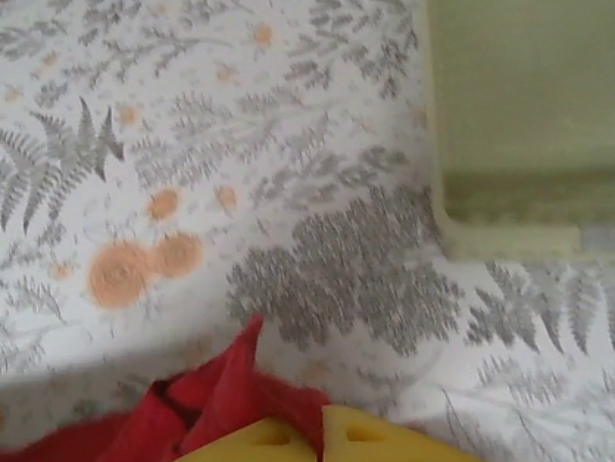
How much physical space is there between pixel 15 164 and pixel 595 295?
16.04 inches

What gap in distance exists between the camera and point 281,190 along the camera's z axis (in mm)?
383

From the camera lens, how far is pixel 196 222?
15.22 inches

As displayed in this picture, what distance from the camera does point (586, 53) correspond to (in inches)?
14.57

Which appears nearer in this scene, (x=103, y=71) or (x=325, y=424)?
(x=325, y=424)

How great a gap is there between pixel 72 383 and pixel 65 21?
29.3 centimetres

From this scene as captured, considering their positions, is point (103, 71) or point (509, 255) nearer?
point (509, 255)

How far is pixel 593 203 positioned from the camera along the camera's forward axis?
13.39 inches

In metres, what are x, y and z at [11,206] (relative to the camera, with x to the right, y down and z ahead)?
(-0.217, -0.018, 0.418)

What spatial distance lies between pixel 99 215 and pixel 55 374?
10.9 cm

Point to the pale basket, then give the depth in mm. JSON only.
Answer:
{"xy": [512, 233], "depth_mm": 262}

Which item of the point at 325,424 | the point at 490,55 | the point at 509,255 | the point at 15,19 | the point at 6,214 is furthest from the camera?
the point at 15,19

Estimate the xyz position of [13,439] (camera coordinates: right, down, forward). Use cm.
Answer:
(-18.4, 13.0, 36.1)

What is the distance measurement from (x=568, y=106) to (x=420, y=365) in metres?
0.189

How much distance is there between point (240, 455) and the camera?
7.5 centimetres

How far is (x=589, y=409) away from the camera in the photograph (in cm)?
30.8

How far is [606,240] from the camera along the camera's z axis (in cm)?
25.4

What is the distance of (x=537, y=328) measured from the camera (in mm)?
326
